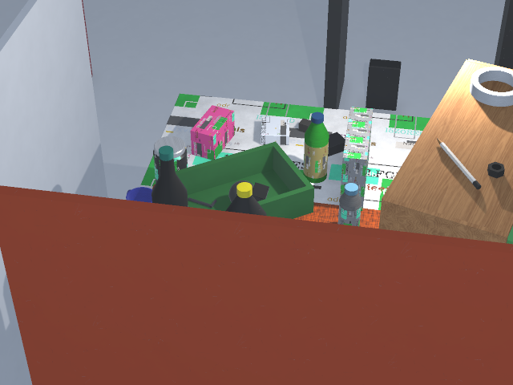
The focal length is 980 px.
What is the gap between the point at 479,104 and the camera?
1839mm

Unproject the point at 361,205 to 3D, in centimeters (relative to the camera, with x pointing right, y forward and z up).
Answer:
(24.9, 230.5, -3.1)

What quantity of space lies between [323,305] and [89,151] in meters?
1.399

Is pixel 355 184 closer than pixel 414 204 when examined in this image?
No

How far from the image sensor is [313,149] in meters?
2.336

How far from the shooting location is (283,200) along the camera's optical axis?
88.33 inches

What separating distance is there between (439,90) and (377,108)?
302 millimetres

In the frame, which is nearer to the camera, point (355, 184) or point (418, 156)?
point (418, 156)

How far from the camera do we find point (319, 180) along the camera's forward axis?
7.867 ft

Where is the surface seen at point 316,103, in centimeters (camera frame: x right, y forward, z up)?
(24.3, 397.1, 36.3)

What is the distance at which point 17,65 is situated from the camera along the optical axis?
2206 millimetres

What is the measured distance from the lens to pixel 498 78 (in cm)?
189.6

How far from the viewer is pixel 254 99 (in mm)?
3991

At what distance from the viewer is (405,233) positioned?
1.449 metres

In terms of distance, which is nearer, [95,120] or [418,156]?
[418,156]

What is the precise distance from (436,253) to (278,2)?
3.326m

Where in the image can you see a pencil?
[459,164]

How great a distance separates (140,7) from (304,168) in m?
2.427
